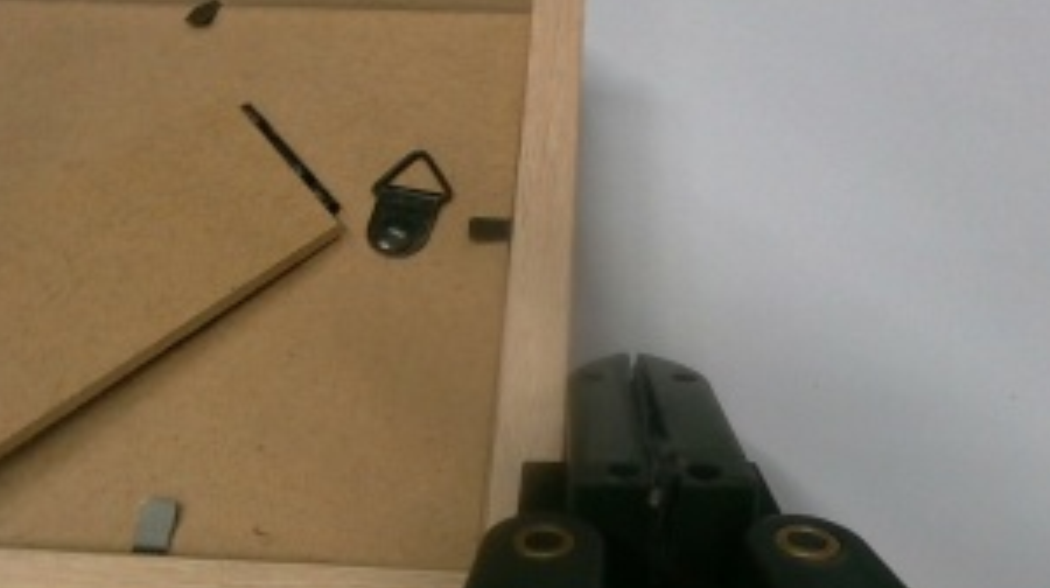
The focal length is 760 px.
The span of the small metal clip at pixel x=404, y=218 from edge to edge is 0.4 inches.
